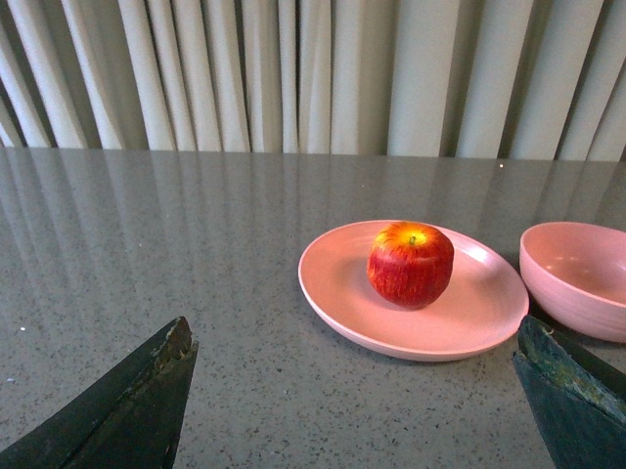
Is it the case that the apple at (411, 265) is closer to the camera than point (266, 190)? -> Yes
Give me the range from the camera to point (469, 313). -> Roughly 32.9 cm from the viewpoint.
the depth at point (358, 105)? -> Somewhere near 67.7 cm.
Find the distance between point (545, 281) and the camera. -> It's roughly 30.0 cm from the lens.
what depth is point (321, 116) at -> Depth: 68.6 cm.
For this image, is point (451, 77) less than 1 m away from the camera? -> Yes
